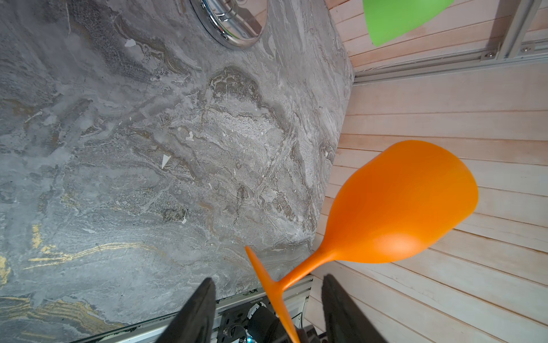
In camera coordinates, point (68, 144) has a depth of 198 millimetres.
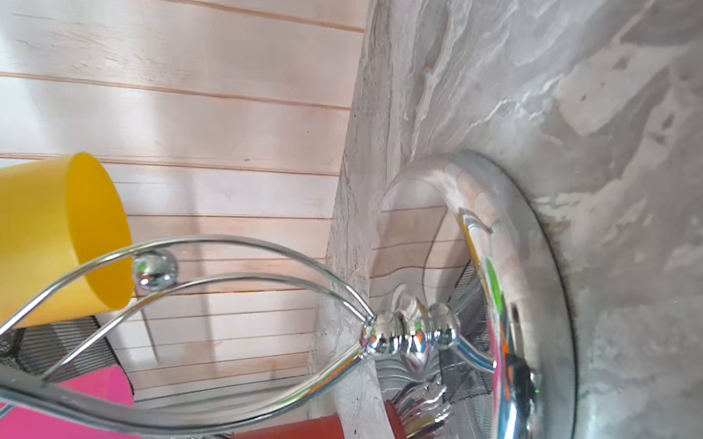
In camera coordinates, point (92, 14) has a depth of 312 millimetres.
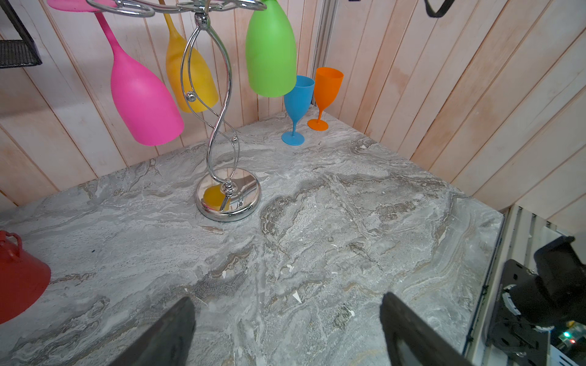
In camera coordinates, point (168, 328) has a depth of 74 millimetres.
